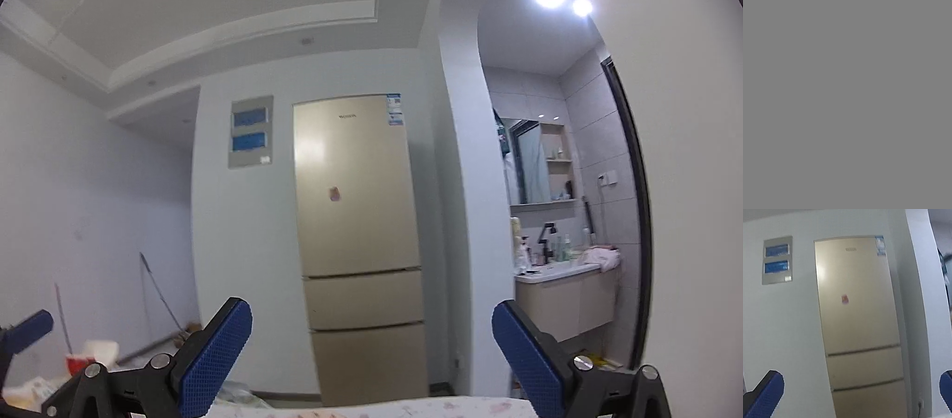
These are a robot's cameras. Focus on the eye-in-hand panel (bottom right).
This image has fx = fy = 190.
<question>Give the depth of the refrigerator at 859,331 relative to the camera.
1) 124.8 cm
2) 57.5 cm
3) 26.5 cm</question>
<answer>1) 124.8 cm</answer>
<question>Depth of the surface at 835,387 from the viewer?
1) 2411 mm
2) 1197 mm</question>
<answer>2) 1197 mm</answer>
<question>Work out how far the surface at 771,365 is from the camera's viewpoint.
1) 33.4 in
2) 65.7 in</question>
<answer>2) 65.7 in</answer>
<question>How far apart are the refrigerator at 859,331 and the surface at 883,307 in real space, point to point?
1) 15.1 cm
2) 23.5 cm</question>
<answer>2) 23.5 cm</answer>
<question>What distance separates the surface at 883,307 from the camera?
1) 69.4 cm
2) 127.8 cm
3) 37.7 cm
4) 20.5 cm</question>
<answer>2) 127.8 cm</answer>
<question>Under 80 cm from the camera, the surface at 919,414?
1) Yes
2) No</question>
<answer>2) No</answer>
